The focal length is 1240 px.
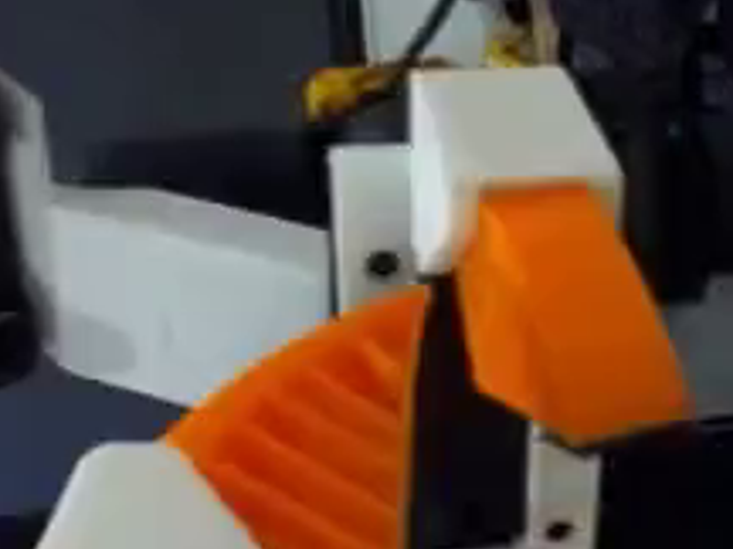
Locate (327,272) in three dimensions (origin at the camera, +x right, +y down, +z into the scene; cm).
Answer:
(-0.9, 0.0, 30.5)

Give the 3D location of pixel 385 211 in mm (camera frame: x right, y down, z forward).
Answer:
(5, -14, 278)

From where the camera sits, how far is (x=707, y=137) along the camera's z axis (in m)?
0.431

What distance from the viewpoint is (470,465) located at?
0.317 m

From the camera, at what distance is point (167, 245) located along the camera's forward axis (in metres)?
0.330

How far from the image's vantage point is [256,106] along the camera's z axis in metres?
1.949

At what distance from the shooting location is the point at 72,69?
6.528 feet

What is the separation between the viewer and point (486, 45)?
1906mm

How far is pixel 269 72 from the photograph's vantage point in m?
1.955

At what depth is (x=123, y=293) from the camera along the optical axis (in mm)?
346

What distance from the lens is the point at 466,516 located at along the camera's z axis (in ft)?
1.068
